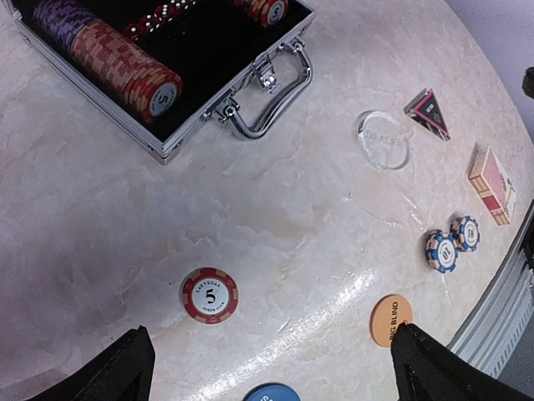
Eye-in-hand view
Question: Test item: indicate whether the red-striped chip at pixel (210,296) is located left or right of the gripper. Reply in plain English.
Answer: Horizontally, the red-striped chip at pixel (210,296) is offset from the gripper to the left.

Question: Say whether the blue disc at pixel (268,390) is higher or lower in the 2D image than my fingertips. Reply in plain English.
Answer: In the 2D image, the blue disc at pixel (268,390) appears lower than the fingertips.

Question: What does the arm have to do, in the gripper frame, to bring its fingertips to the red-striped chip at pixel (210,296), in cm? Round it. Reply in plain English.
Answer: The fingertips will meet the red-striped chip at pixel (210,296) after a gripper-frame move of 4 centimeters to the left, 6 centimeters down and 8 centimeters forward.

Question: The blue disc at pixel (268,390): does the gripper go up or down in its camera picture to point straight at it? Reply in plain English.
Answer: Per the wrist feed, pointing the jaws at the blue disc at pixel (268,390) needs a move down.

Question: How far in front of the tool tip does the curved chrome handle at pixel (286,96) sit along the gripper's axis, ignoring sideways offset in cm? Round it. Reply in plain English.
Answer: Ignoring sideways offset, the curved chrome handle at pixel (286,96) is ahead of the fingertips along the gripper's pointing direction by 19 centimeters.

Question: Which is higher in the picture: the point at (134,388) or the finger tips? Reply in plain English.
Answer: The finger tips are higher in the picture.

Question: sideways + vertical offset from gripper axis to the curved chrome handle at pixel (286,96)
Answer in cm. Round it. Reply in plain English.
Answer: The sideways and vertical offset from the gripper's axis to the curved chrome handle at pixel (286,96) is 2 centimeters to the right and 6 centimeters up.

